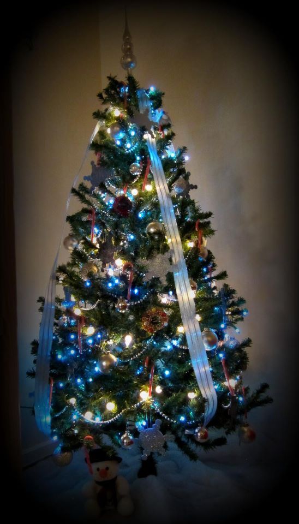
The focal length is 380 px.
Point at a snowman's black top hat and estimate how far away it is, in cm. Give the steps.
Location: (102, 456)
Edge pixels: (89, 454), (121, 459)
Size in pixels = √((121 − 89)² + (459 − 454)²) = 32 px
Real size ≈ 12.6 cm
Depth = focal length × real size / size in pixels = 380 × 12.6 / 32 = 149.6 cm
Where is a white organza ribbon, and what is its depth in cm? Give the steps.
Location: (181, 278)
Edge pixels: (141, 89), (211, 417)
Size in pixels = √((211 − 141)² + (417 − 89)²) = 335 px
Real size ≈ 131.8 cm
Depth = focal length × real size / size in pixels = 380 × 131.8 / 335 = 149.5 cm
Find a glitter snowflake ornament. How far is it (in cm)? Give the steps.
Location: (152, 440)
Edge pixels: (145, 459), (157, 418)
Size in pixels = √((157 − 145)² + (459 − 418)²) = 43 px
Real size ≈ 16.5 cm
Depth = focal length × real size / size in pixels = 380 × 16.5 / 43 = 145.8 cm
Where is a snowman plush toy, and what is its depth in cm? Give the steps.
Location: (106, 485)
Edge pixels: (96, 448), (120, 514)
Size in pixels = √((120 − 96)² + (514 − 448)²) = 70 px
Real size ≈ 27.0 cm
Depth = focal length × real size / size in pixels = 380 × 27.0 / 70 = 146.6 cm
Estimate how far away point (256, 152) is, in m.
2.093
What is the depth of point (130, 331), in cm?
163.2
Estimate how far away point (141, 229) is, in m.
1.688
